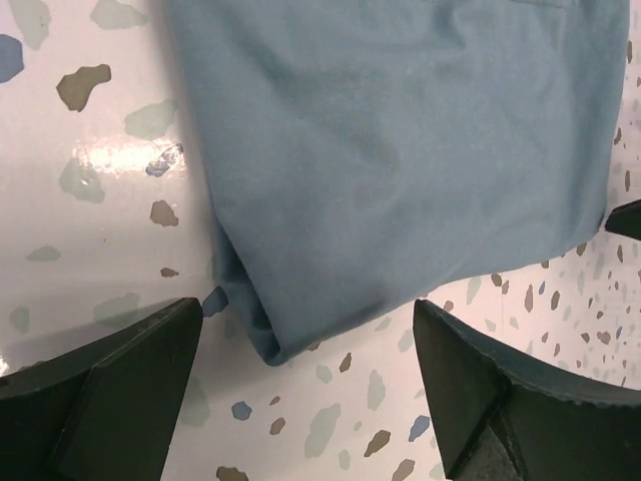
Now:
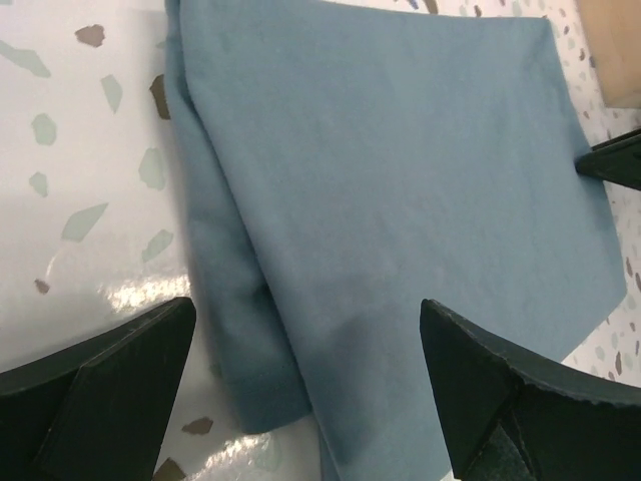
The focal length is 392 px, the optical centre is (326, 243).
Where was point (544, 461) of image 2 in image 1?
on the gripper
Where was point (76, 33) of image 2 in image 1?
out of view
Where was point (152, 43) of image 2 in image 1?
out of view
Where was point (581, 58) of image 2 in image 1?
out of view
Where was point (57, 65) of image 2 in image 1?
out of view
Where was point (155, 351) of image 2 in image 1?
on the gripper
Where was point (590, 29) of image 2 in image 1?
out of view
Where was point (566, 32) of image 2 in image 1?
out of view
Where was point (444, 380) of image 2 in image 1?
on the gripper
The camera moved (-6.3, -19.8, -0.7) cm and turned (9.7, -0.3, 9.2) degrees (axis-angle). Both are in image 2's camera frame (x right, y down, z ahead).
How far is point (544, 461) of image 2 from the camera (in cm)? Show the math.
Match in image 1: it moves with the camera, so can't triangulate
Depth ~ 6.7 cm
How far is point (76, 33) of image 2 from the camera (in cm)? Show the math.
Match in image 1: out of view, so can't triangulate
Depth ~ 14.8 cm
